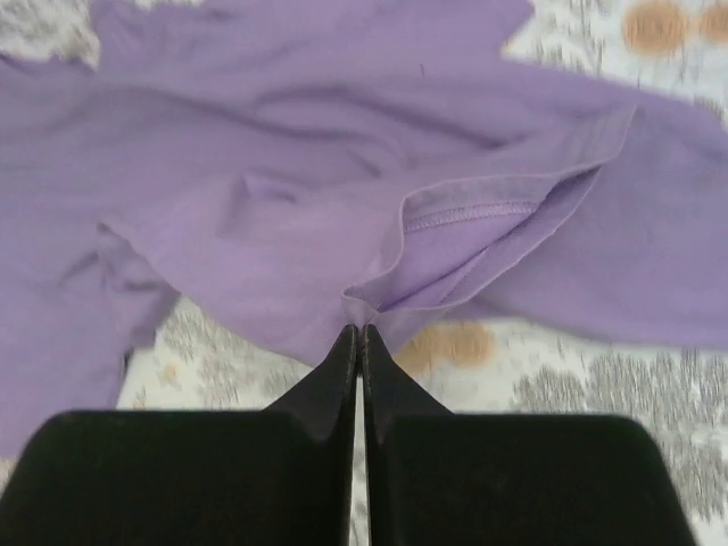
> What depth does the camera see the spot at (648, 283) at? Tell me briefly.
About 28.2 centimeters from the camera.
> Which has more distance from the camera: the spot at (191, 369) or the spot at (484, 173)? Answer in a sentence.
The spot at (191, 369) is further.
> Is the spot at (175, 22) farther from the camera than the spot at (544, 71)?
Yes
